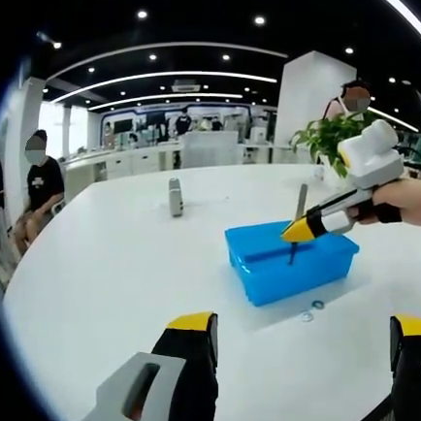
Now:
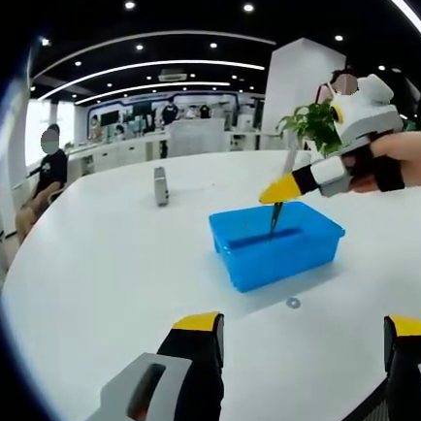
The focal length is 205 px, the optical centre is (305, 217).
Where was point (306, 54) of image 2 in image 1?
[317, 67]
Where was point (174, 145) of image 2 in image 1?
[187, 156]
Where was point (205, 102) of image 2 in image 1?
[218, 113]
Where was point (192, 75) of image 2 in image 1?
[205, 86]
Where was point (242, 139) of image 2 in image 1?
[254, 151]
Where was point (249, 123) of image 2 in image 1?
[262, 136]
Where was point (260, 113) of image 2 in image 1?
[273, 126]
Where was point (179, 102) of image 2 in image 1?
[193, 113]
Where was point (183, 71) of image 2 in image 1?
[196, 82]
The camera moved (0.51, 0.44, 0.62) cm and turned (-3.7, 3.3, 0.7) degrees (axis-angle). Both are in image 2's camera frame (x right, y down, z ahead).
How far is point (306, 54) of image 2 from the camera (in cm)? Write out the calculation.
In image 1: (317, 67)
Lens distortion: too large to triangulate
Depth by eye: about 233.3 cm
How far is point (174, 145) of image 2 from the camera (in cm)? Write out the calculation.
In image 1: (187, 156)
Lens distortion: too large to triangulate
Depth by eye: about 130.7 cm
